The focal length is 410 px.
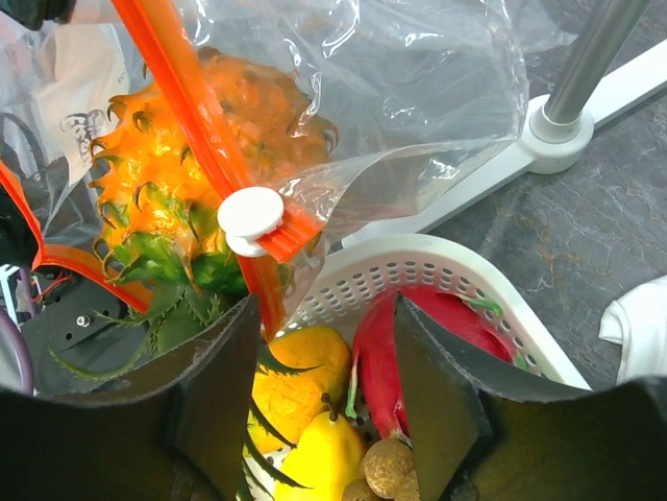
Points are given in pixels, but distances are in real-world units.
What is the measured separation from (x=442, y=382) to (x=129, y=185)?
11.7 cm

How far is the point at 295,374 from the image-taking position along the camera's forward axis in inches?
10.00

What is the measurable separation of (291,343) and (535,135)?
9.41 inches

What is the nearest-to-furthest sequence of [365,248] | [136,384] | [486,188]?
[136,384], [365,248], [486,188]

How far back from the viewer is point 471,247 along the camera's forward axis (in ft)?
1.067

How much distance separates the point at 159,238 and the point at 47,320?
0.322 meters

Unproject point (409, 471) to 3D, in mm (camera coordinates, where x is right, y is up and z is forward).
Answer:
(38, -107, 197)

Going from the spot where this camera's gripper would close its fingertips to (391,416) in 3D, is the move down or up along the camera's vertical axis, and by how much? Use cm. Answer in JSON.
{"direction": "down", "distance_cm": 6.8}

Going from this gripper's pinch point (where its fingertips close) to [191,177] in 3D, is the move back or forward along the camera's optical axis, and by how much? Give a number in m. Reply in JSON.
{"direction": "back", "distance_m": 0.021}

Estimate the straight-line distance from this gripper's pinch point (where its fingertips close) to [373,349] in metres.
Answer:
0.099

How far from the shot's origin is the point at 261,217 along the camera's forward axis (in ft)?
0.303

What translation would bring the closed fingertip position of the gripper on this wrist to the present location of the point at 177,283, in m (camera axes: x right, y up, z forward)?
(-0.055, 0.009, 0.003)

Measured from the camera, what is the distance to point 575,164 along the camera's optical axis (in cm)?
32.7

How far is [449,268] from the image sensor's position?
246 millimetres

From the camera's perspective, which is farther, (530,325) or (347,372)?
(347,372)

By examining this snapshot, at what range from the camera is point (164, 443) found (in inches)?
2.51

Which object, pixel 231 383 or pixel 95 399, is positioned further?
pixel 231 383

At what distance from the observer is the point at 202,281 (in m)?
0.143

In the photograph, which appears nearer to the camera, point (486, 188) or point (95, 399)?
point (95, 399)

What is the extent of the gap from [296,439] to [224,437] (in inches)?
6.91

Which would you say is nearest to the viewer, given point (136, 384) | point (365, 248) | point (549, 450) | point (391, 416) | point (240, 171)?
point (549, 450)

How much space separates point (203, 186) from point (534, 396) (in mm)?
106

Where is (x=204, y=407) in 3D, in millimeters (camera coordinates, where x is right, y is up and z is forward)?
(-26, -32, 84)

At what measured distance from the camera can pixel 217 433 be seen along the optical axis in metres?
0.092

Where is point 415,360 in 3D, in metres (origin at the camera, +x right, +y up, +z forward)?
(0.023, -0.030, 0.111)

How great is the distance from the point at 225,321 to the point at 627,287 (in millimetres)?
303

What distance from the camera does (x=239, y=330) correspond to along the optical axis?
0.115 meters
